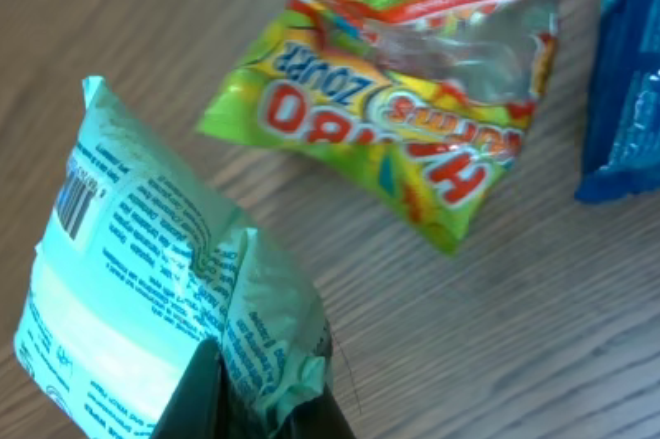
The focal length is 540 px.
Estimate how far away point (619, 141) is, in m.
0.175
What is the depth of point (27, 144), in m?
0.345
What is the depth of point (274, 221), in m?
0.286
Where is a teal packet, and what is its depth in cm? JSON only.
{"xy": [160, 276], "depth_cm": 10.0}
